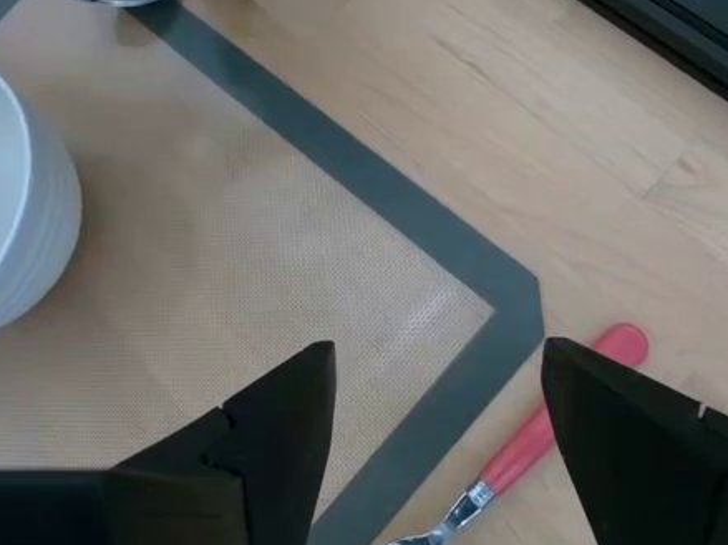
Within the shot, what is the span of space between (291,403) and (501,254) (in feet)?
0.659

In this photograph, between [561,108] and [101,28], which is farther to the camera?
[101,28]

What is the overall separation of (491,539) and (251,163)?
22.4 centimetres

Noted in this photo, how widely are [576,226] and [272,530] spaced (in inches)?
8.83

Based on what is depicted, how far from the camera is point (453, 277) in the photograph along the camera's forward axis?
0.263 m

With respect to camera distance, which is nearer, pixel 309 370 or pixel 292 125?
pixel 309 370

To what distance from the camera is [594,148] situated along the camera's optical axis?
0.260m

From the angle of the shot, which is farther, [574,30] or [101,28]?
[101,28]

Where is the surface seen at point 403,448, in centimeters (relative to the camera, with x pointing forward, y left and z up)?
(25.1, -1.9, -8.2)

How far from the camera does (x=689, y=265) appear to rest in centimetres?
23.9

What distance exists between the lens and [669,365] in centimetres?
23.3

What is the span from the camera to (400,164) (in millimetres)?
281

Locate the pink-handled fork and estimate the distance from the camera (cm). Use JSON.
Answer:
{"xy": [533, 446], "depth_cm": 23.2}

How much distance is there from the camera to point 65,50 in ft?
1.140

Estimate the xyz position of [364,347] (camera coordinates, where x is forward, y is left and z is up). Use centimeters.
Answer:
(26.5, 0.0, -3.7)

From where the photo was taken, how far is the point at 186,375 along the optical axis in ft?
0.929

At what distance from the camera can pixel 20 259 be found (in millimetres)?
245

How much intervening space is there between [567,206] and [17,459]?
1.039ft
